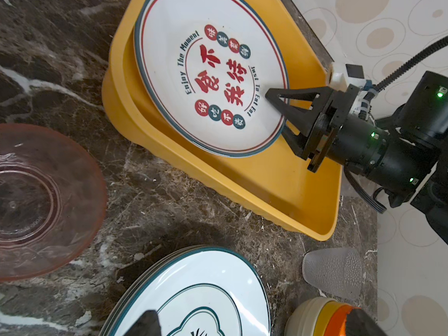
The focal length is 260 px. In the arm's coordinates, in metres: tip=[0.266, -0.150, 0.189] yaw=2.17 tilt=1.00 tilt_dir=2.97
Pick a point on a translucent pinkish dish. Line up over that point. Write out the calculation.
Translucent pinkish dish: at (7, 202)
Spot straight below the gripper: (84, 273)
Gap right in the picture: about -0.054 m
Gap up in the picture: about 0.051 m
Picture right, in the arm's axes = (cos(yaw), sin(yaw)) = (cos(2.17), sin(2.17)) = (-0.564, 0.826)
Picture up, in the arm's axes = (-sin(yaw), cos(yaw)) = (-0.826, -0.564)
Move = gap right * picture right + gap up * picture up = -0.054 * (-0.564, 0.826) + 0.051 * (-0.826, -0.564) = (-0.012, -0.073) m
Target = tip + move = (0.266, -0.150) + (-0.012, -0.073) = (0.254, -0.223) m
Length of the move = sqrt((-0.012)^2 + (-0.073)^2) = 0.074 m
Lined up already (within 0.02 m)? 0.074 >= 0.02, so no
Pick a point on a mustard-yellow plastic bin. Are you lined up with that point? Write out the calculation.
Mustard-yellow plastic bin: at (285, 194)
Spot straight below the gripper: (84, 273)
Gap right in the picture: about 0.275 m
Gap up in the picture: about 0.086 m
Picture right, in the arm's axes = (cos(yaw), sin(yaw)) = (cos(2.17), sin(2.17)) = (-0.564, 0.826)
Picture up, in the arm's axes = (-sin(yaw), cos(yaw)) = (-0.826, -0.564)
Move = gap right * picture right + gap up * picture up = 0.275 * (-0.564, 0.826) + 0.086 * (-0.826, -0.564) = (-0.226, 0.179) m
Target = tip + move = (0.266, -0.150) + (-0.226, 0.179) = (0.040, 0.029) m
Length of the move = sqrt((-0.226)^2 + 0.179^2) = 0.288 m
Lined up (within 0.02 m)? 0.288 >= 0.02, so no
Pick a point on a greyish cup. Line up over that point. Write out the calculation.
Greyish cup: at (331, 272)
Spot straight below the gripper: (84, 273)
Gap right in the picture: about 0.316 m
Gap up in the picture: about -0.027 m
Picture right, in the arm's axes = (cos(yaw), sin(yaw)) = (cos(2.17), sin(2.17)) = (-0.564, 0.826)
Picture up, in the arm's axes = (-sin(yaw), cos(yaw)) = (-0.826, -0.564)
Move = gap right * picture right + gap up * picture up = 0.316 * (-0.564, 0.826) + (-0.027) * (-0.826, -0.564) = (-0.156, 0.276) m
Target = tip + move = (0.266, -0.150) + (-0.156, 0.276) = (0.110, 0.126) m
Length of the move = sqrt((-0.156)^2 + 0.276^2) = 0.317 m
Lined up already (within 0.02 m)? 0.317 >= 0.02, so no
